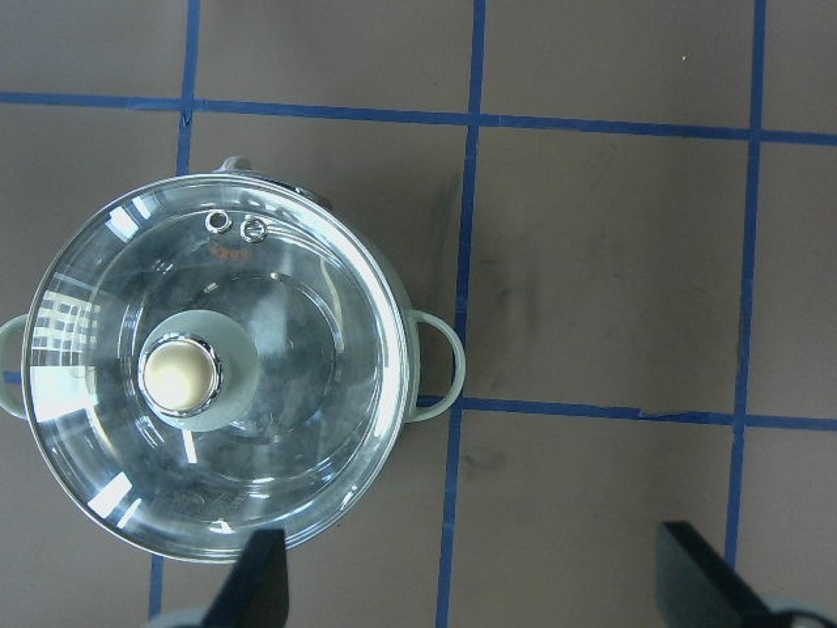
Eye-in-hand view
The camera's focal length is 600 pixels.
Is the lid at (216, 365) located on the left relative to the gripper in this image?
yes
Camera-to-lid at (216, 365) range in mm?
It's 319 millimeters away.
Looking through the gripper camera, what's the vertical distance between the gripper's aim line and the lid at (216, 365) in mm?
Roughly 16 millimeters up.
